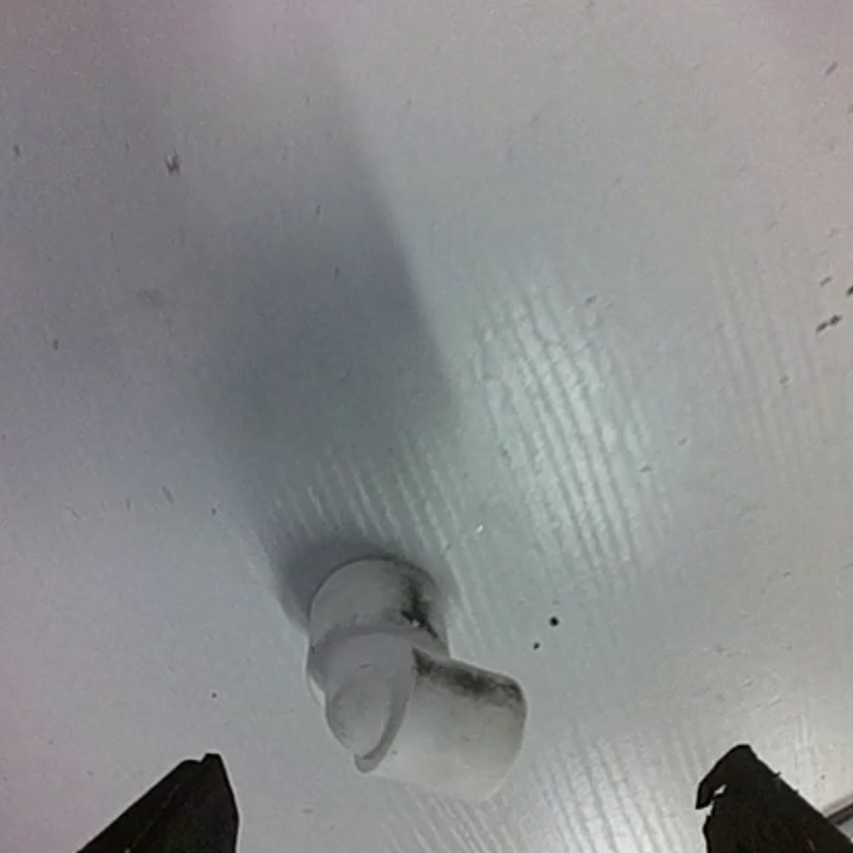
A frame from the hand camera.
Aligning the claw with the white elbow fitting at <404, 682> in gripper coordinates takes 1 in left and 1 in down.
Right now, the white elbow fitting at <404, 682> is 2 in from the gripper tips.
